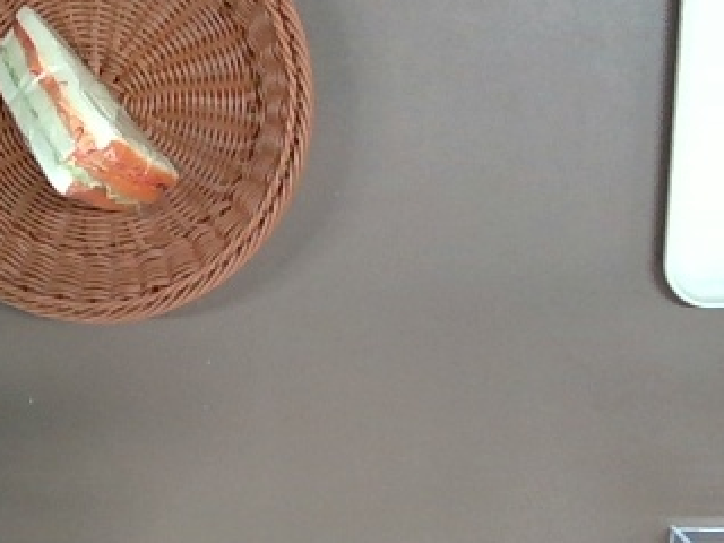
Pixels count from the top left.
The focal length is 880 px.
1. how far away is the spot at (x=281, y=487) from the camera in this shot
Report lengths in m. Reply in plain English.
Approximately 0.670 m.
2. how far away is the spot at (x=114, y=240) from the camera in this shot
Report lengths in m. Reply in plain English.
Approximately 0.610 m.
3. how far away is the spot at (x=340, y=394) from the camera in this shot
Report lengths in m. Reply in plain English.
Approximately 0.659 m.
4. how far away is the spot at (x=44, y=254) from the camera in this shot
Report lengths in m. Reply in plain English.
Approximately 0.601 m.
